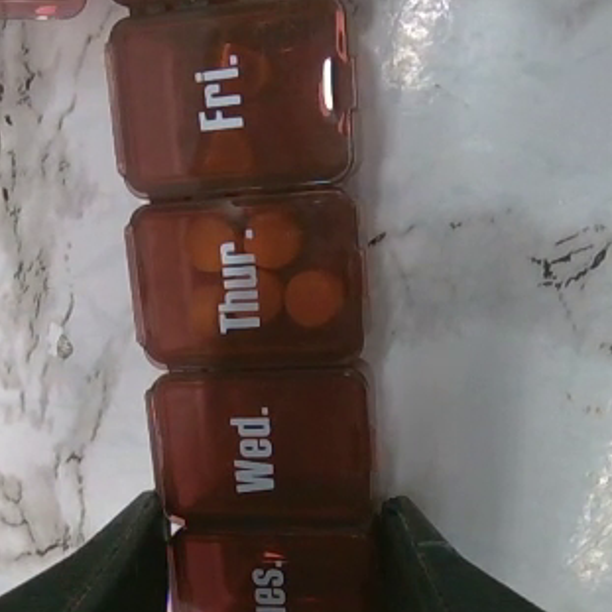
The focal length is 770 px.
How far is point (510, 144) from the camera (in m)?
0.13
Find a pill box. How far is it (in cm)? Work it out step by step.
Pixel: (231, 95)
Edges: (114, 114), (352, 85)
Size in pixels = sqrt((352 - 114)**2 + (114 - 85)**2) = 240 px
True size ~ 3.8 cm
Distance from the camera = focal length * true size / size in pixels = 770 * 3.8 / 240 = 12.2 cm
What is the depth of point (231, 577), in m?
0.14
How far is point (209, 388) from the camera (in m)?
0.13
